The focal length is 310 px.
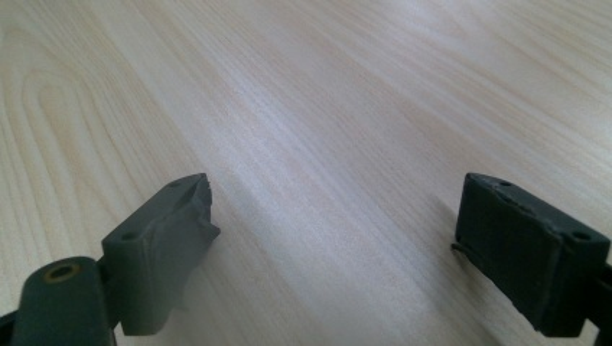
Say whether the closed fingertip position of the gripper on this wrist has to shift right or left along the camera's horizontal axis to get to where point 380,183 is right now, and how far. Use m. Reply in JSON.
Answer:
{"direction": "right", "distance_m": 0.018}

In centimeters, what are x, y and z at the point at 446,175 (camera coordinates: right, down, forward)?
(5.2, 0.1, 11.6)

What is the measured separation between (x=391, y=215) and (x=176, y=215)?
0.07m

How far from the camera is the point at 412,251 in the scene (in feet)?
0.34

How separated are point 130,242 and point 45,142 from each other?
9.7 cm

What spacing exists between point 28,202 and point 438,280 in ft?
0.47

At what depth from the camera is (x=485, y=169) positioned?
0.12m

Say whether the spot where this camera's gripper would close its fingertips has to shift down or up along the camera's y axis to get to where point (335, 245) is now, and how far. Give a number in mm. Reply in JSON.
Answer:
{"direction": "down", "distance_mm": 18}

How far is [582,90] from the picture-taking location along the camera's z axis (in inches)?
5.29

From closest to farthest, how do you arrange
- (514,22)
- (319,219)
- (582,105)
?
(319,219) → (582,105) → (514,22)

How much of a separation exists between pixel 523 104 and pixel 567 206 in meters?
0.05

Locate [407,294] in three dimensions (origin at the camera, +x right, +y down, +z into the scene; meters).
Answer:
(0.031, 0.038, 0.096)

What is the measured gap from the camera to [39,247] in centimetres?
10.4

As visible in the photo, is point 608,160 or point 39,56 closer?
point 608,160

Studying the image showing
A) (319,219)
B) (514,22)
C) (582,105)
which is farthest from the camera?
(514,22)

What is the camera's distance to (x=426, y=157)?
119 mm

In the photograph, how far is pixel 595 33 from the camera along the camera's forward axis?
15.0 cm

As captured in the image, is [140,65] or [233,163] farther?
[140,65]

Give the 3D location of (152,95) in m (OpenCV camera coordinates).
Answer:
(-0.066, -0.033, 0.135)

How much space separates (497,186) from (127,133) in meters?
0.13

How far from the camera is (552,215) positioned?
6.6 centimetres

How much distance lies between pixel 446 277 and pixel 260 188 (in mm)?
68

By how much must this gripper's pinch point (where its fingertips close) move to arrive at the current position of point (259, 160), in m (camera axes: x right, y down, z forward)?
(-0.026, -0.011, 0.007)

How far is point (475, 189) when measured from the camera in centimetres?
8.1

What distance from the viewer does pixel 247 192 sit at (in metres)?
0.11

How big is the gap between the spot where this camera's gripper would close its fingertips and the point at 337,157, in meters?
0.01

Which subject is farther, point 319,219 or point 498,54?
point 498,54
